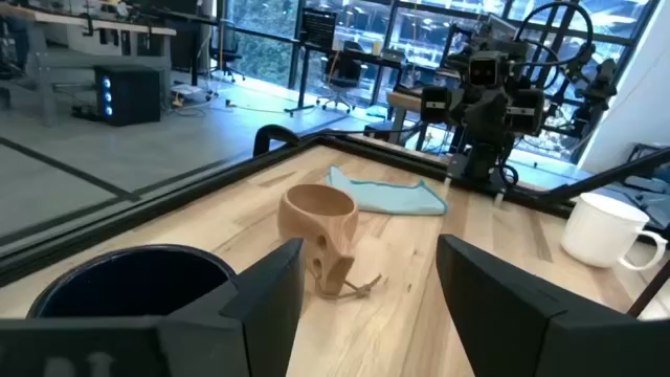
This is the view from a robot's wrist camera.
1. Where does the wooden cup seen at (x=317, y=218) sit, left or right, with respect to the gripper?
Left
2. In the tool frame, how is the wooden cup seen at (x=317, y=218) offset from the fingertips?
1.2 in to the left, 3.1 in down, 7.7 in forward
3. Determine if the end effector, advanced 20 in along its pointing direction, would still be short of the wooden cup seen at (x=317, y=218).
No
